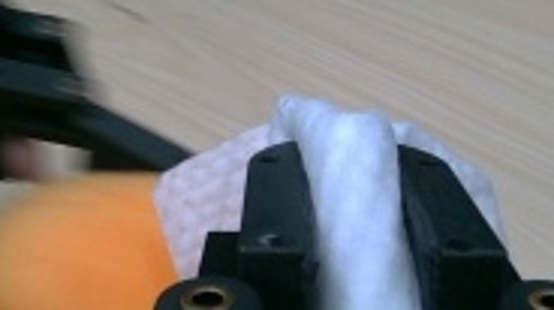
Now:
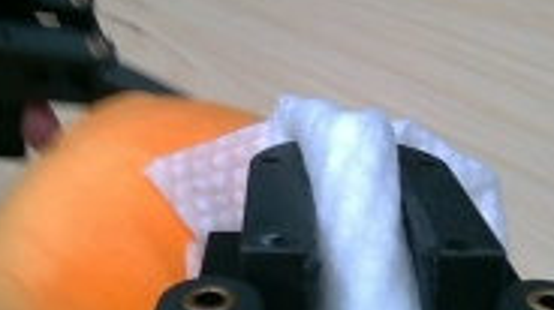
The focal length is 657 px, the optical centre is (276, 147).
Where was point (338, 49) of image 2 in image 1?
[338, 44]
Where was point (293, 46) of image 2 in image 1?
[293, 40]
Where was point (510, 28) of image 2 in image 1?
[510, 29]
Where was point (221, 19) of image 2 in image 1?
[221, 10]
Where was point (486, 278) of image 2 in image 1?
on the gripper
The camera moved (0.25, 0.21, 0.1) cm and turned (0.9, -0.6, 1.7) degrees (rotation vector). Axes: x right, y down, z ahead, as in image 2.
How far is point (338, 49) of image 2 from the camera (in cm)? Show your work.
In image 1: (338, 44)
Lens distortion: small
With the camera's turn undone = (338, 44) rotated by (-0.9, 0.6, -1.7) degrees = (342, 53)
Disparity in x = 342 − 338 = 4 px, too small to triangulate
Depth by eye ≈ 38.9 cm
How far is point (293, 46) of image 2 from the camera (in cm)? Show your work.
In image 1: (293, 40)
Lens distortion: small
With the camera's turn undone = (293, 40) rotated by (-0.9, 0.6, -1.7) degrees = (297, 50)
Disparity in x = 297 − 293 = 4 px, too small to triangulate
Depth by eye ≈ 39.7 cm
